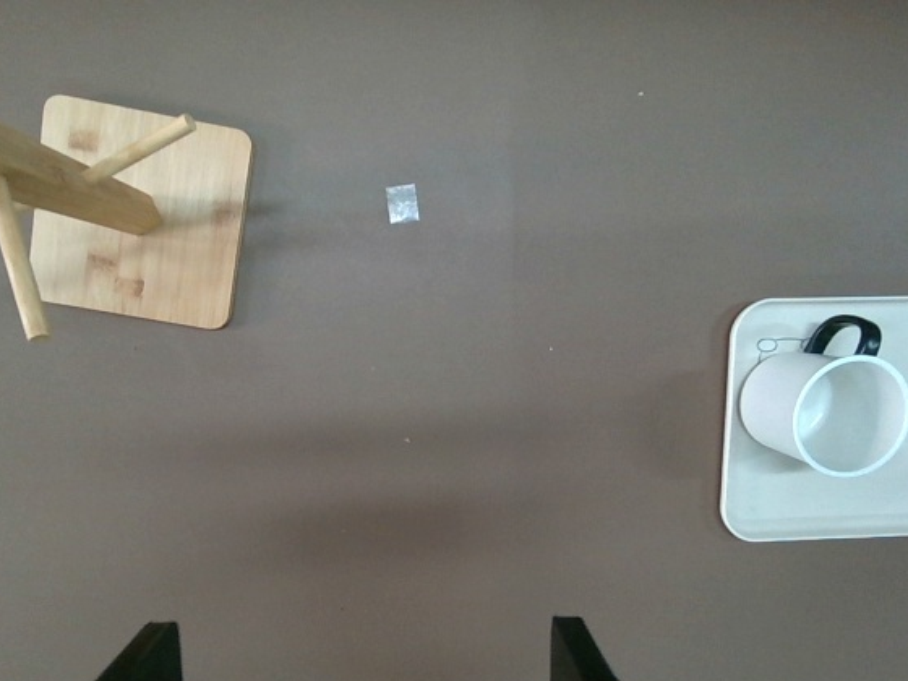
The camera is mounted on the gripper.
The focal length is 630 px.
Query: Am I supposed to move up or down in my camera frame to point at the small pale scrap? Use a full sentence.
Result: In the camera picture, the vertical way to aim at the small pale scrap is up.
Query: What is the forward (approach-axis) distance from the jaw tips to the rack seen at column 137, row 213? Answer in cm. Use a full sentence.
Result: Measured along the approach axis, the fingertips are short of the rack by 31 centimeters.
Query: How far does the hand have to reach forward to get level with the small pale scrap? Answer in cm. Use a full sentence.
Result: For the fingertips to be even with the small pale scrap, the arm must advance 37 centimeters.
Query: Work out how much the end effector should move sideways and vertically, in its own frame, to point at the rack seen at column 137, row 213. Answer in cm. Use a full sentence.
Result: To line the gripper up with the rack seen at column 137, row 213 in its own frame, it should move 19 centimeters to the left and 17 centimeters up.
